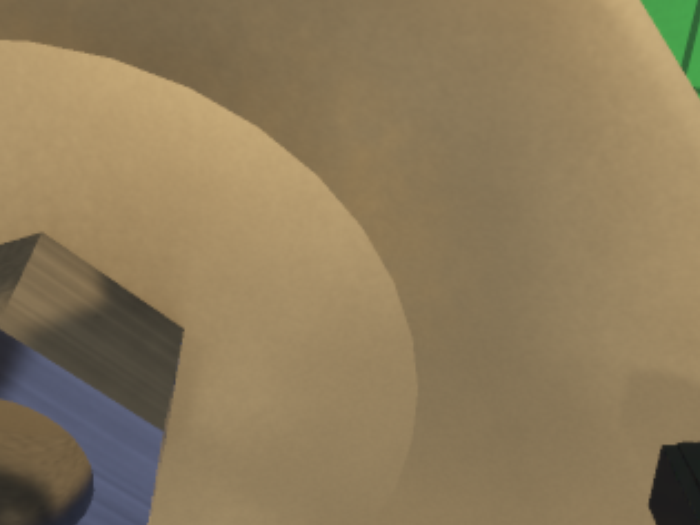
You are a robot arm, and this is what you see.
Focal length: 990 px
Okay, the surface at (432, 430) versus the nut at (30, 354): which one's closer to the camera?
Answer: The nut at (30, 354)
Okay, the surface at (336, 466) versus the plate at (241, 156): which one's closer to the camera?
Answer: The plate at (241, 156)
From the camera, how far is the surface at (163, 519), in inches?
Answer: 5.9 in
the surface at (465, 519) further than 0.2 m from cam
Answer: No
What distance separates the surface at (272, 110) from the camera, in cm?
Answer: 11.4 cm
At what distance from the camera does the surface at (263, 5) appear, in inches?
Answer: 4.0 in
